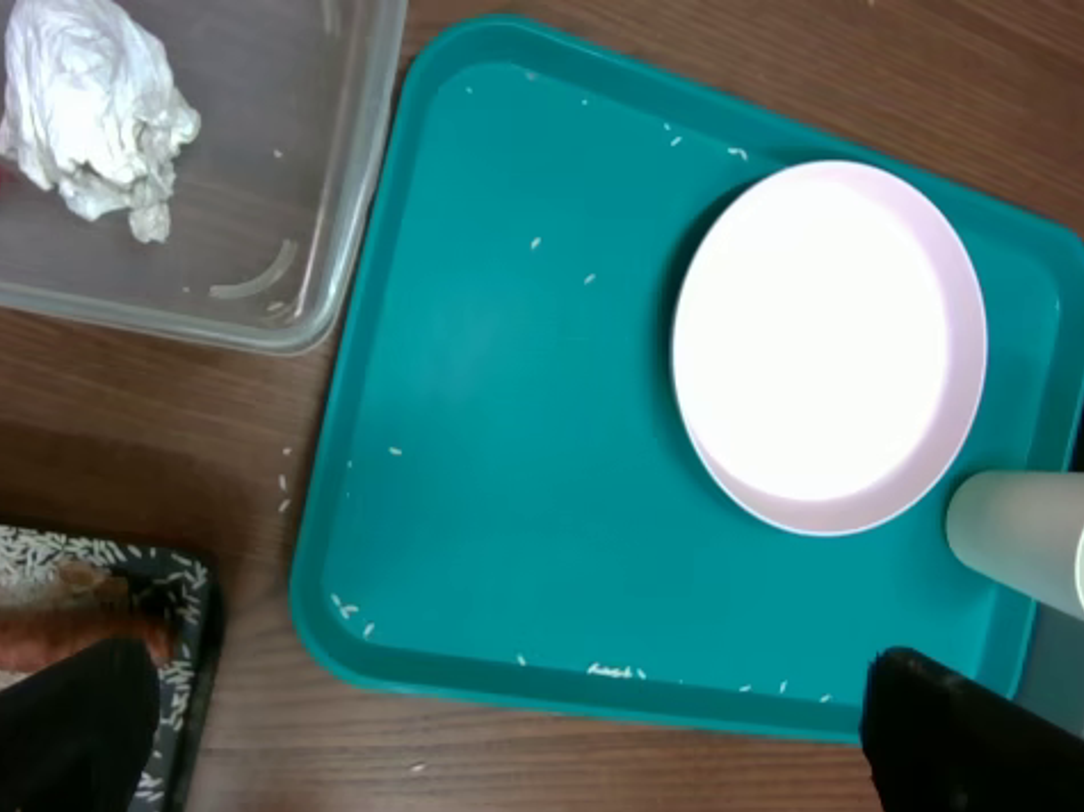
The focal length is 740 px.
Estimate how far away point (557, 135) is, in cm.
34.3
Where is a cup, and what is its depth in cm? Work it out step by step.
Location: (1082, 537)
Edge pixels: (1067, 612), (1073, 475)
Size in the image = √((1073 - 1067)² + (612 - 475)²) = 137 px
Real size ≈ 6.6 cm
Distance = focal length × real size / size in the image = 740 × 6.6 / 137 = 35.6 cm
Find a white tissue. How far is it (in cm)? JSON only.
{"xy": [96, 126], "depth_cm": 25.7}
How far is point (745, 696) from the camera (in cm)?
39.0
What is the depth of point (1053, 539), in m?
0.35
